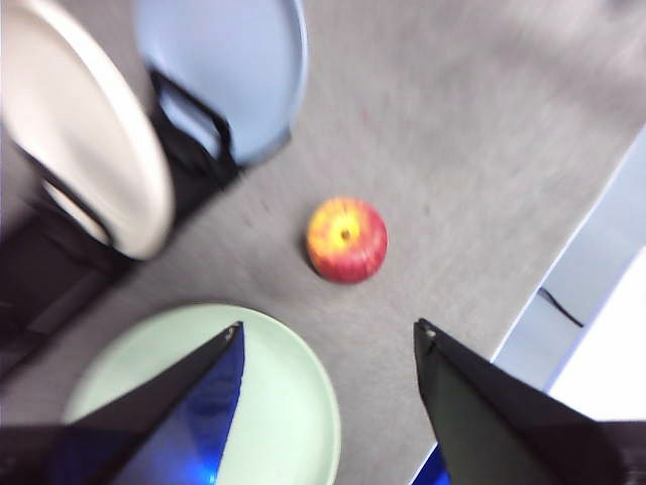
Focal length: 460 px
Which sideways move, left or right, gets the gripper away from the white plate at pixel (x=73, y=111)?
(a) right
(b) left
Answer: a
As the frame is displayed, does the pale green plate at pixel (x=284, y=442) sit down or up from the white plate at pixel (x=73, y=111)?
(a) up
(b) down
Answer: b
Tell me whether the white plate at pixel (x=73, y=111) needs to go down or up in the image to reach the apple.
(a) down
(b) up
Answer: a
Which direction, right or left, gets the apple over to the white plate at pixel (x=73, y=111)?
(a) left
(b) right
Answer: a
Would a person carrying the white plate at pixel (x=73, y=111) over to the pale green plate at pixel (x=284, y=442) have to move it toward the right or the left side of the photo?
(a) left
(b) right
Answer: b
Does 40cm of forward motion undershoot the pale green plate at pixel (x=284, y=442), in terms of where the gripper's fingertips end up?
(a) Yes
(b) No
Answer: b
